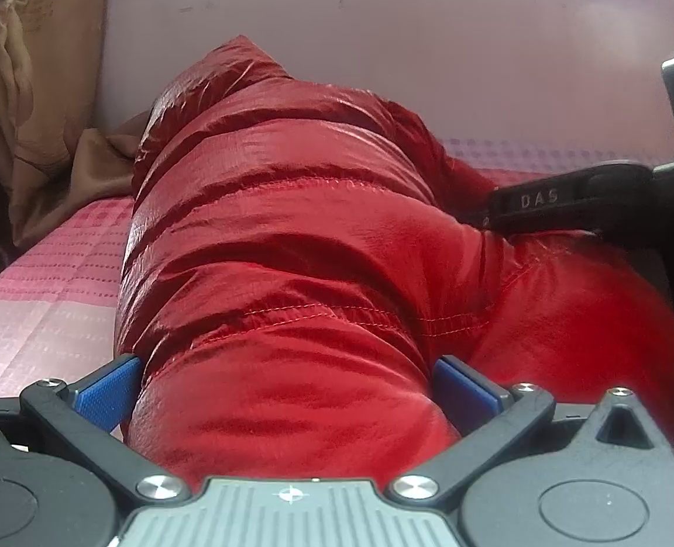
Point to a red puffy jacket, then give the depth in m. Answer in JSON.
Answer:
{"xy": [295, 242], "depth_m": 0.164}

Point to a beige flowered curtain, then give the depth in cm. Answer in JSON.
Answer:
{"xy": [3, 43], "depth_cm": 43.7}

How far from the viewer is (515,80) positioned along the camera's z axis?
547 millimetres

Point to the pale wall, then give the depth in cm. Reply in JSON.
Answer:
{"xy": [412, 20], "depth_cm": 53.2}

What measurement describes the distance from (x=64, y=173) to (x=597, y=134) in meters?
0.868

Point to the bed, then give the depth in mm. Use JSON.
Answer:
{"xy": [20, 312], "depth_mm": 325}

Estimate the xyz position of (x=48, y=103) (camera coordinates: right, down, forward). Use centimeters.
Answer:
(-45.9, -27.6, 54.2)

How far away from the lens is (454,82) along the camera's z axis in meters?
0.569

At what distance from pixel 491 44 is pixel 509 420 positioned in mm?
600

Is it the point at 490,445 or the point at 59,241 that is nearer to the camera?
the point at 490,445

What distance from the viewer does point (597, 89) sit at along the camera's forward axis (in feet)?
1.689

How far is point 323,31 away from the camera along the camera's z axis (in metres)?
0.560

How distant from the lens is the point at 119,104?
0.655 meters

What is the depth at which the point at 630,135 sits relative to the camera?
0.534 m

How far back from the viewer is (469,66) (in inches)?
21.73

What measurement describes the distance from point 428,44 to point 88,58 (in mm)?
560

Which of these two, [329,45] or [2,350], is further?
[329,45]

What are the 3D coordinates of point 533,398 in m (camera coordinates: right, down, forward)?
(0.047, 0.029, 0.092)

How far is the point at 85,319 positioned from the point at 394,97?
505 mm

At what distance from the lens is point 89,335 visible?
0.307 m

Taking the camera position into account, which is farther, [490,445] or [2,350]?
[2,350]
